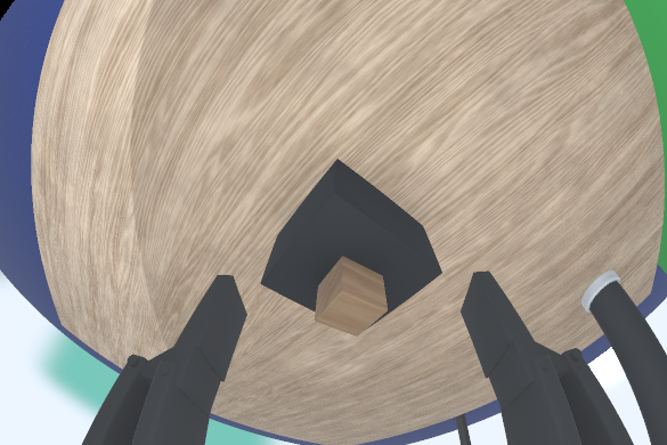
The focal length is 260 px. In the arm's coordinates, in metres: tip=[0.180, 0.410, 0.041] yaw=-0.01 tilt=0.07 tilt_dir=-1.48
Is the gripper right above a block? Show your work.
Block: at (350, 298)
Spot straight below the gripper: (351, 215)
Offset right in the image ≈ -0.002 m
Offset up in the image ≈ -0.036 m
Image right, in the arm's axes = (cos(yaw), sin(yaw)) = (cos(-0.01), sin(-0.01)) = (1.000, -0.010)
Image up, in the arm's axes = (-sin(yaw), cos(yaw)) = (0.010, 1.000)
Move = offset right * image right + offset up * image up = -0.002 * (1.000, -0.010) + (-0.036) * (0.010, 1.000) = (-0.002, -0.036) m
Goal = tip + move = (0.180, 0.410) + (-0.002, -0.036) = (0.178, 0.374) m
Distance to move = sqrt((-0.002)^2 + (-0.036)^2) = 0.036 m
Lined up (within 0.02 m)? 0.036 >= 0.02, so no
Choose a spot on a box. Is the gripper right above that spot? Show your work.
Box: at (352, 236)
Spot straight below the gripper: (351, 215)
Offset right in the image ≈ 0.000 m
Offset up in the image ≈ -0.016 m
Image right, in the arm's axes = (cos(yaw), sin(yaw)) = (cos(-0.01), sin(-0.01)) = (1.000, -0.010)
Image up, in the arm's axes = (-sin(yaw), cos(yaw)) = (0.010, 1.000)
Move = offset right * image right + offset up * image up = 0.000 * (1.000, -0.010) + (-0.016) * (0.010, 1.000) = (0.000, -0.016) m
Goal = tip + move = (0.180, 0.410) + (0.000, -0.016) = (0.180, 0.394) m
Distance to move = sqrt(0.000^2 + (-0.016)^2) = 0.016 m
Lined up (within 0.02 m)? 0.016 < 0.02, so yes
